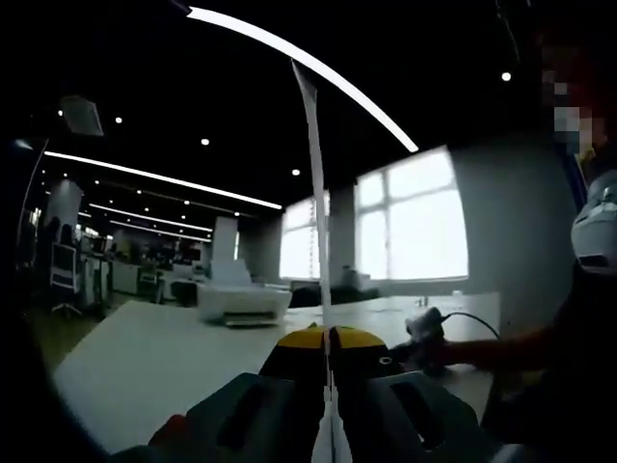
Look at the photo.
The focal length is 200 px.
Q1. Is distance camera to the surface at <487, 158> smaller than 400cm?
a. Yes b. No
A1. a. Yes

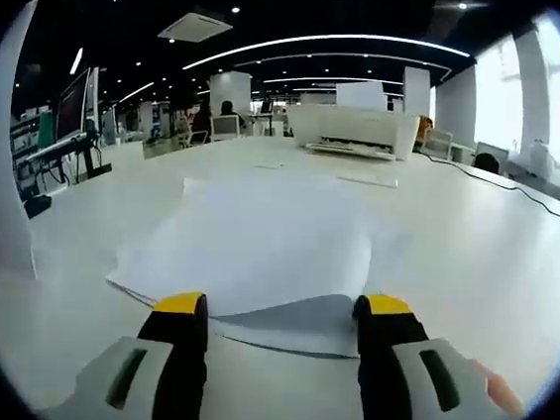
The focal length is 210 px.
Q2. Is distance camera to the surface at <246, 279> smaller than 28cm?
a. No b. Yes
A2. b. Yes

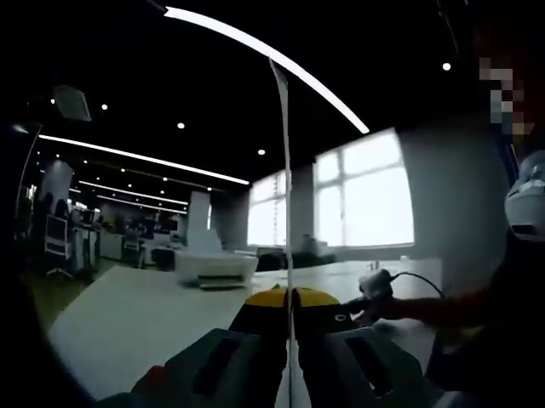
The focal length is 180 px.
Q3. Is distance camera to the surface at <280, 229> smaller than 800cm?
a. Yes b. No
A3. a. Yes

